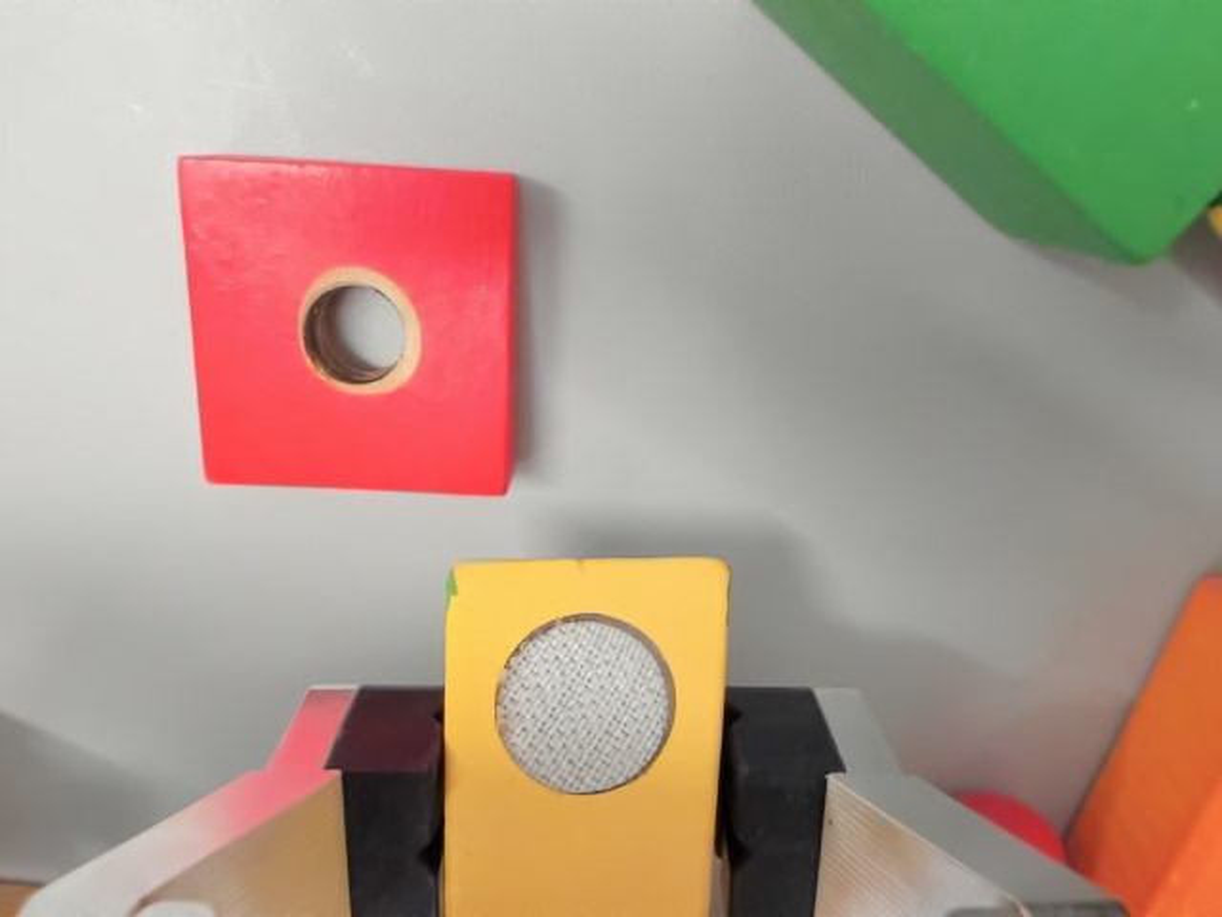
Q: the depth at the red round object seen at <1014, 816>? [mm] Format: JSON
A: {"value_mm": 125}
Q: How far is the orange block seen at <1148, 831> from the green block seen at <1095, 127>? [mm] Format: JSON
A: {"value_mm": 88}
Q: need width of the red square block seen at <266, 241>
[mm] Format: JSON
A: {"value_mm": 34}
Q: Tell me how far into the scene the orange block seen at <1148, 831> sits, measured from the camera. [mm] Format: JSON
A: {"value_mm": 119}
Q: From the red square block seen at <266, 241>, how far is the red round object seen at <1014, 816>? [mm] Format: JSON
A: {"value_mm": 114}
